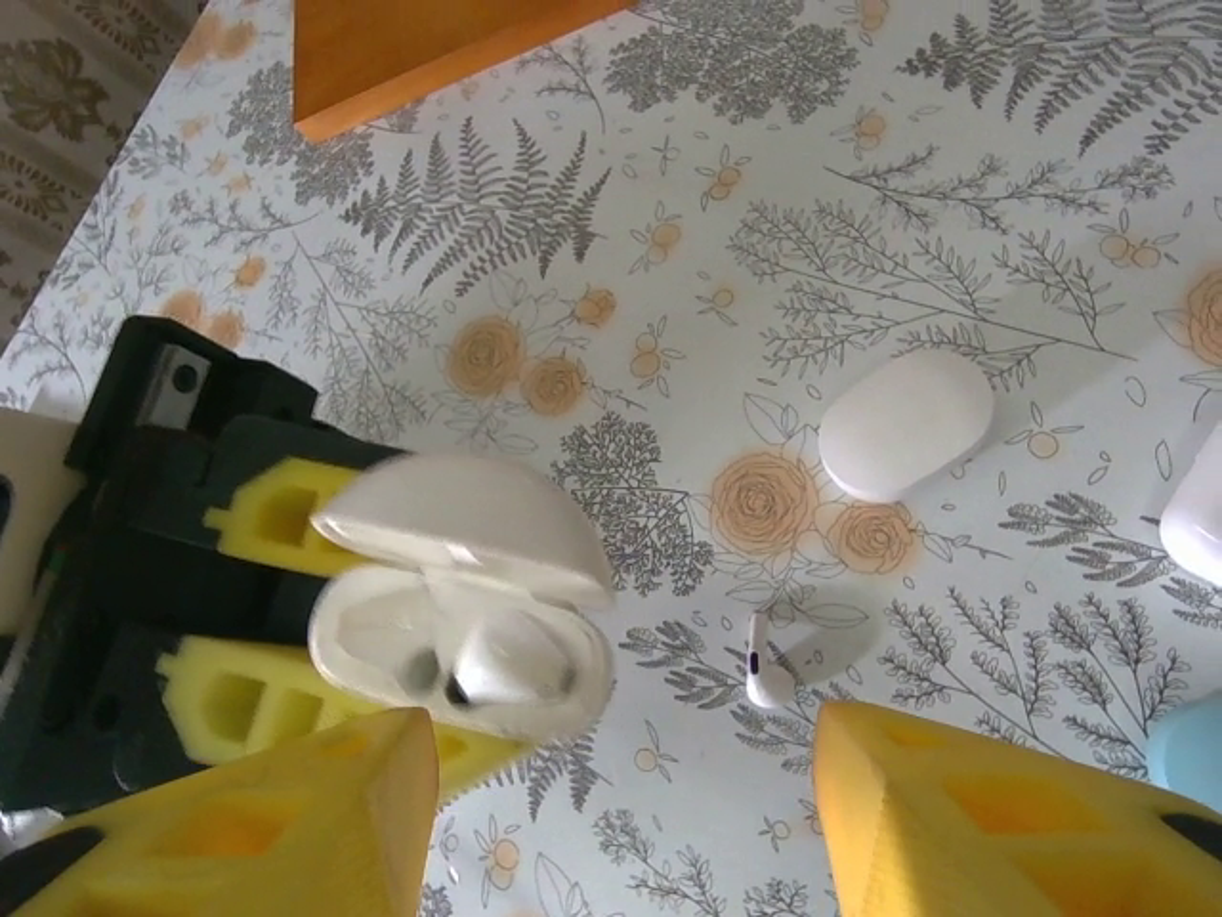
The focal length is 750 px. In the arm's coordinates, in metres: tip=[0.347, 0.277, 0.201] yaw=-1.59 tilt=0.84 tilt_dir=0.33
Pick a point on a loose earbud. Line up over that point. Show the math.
Loose earbud: pixel (768, 669)
Spot straight below the gripper: (811, 722)
Gap right in the picture ≈ -0.011 m
Gap up in the picture ≈ 0.018 m
Picture right, in the arm's axes = (cos(yaw), sin(yaw)) = (cos(-1.59), sin(-1.59)) = (-0.019, -1.000)
Picture up, in the arm's axes = (-sin(yaw), cos(yaw)) = (1.000, -0.019)
Move = gap right * picture right + gap up * picture up = -0.011 * (-0.019, -1.000) + 0.018 * (1.000, -0.019) = (0.018, 0.011) m
Target = tip + move = (0.347, 0.277) + (0.018, 0.011) = (0.365, 0.288) m
Distance to move = sqrt(0.018^2 + 0.011^2) = 0.021 m
Already lined up (within 0.02 m)? 0.021 >= 0.02, so no
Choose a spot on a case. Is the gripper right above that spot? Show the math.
Case: pixel (468, 554)
Spot straight below the gripper: (811, 722)
Gap right in the picture ≈ -0.022 m
Gap up in the picture ≈ 0.026 m
Picture right, in the arm's axes = (cos(yaw), sin(yaw)) = (cos(-1.59), sin(-1.59)) = (-0.019, -1.000)
Picture up, in the arm's axes = (-sin(yaw), cos(yaw)) = (1.000, -0.019)
Move = gap right * picture right + gap up * picture up = -0.022 * (-0.019, -1.000) + 0.026 * (1.000, -0.019) = (0.026, 0.022) m
Target = tip + move = (0.347, 0.277) + (0.026, 0.022) = (0.373, 0.299) m
Distance to move = sqrt(0.026^2 + 0.022^2) = 0.034 m
Lined up (within 0.02 m)? 0.034 >= 0.02, so no
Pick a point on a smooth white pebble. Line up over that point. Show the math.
Smooth white pebble: pixel (907, 423)
Spot straight below the gripper: (811, 722)
Gap right in the picture ≈ 0.044 m
Gap up in the picture ≈ 0.093 m
Picture right, in the arm's axes = (cos(yaw), sin(yaw)) = (cos(-1.59), sin(-1.59)) = (-0.019, -1.000)
Picture up, in the arm's axes = (-sin(yaw), cos(yaw)) = (1.000, -0.019)
Move = gap right * picture right + gap up * picture up = 0.044 * (-0.019, -1.000) + 0.093 * (1.000, -0.019) = (0.092, -0.046) m
Target = tip + move = (0.347, 0.277) + (0.092, -0.046) = (0.439, 0.231) m
Distance to move = sqrt(0.092^2 + (-0.046)^2) = 0.103 m
Already lined up (within 0.02 m)? 0.103 >= 0.02, so no
